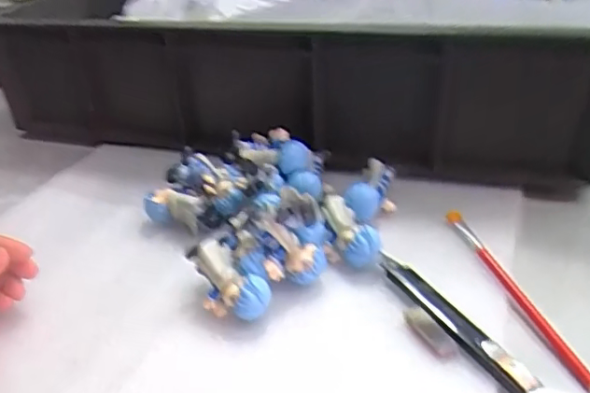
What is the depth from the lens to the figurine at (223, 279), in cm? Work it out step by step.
Edge pixels: (188, 251), (262, 316)
True size parallel to the image plane ≈ 6.2 cm
Size in pixels = √((262 - 188)² + (316 - 251)²) = 98 px
Focal length ≈ 560 px
Distance = focal length · true size / size in pixels = 560 · 6.2 / 98 = 35.4 cm
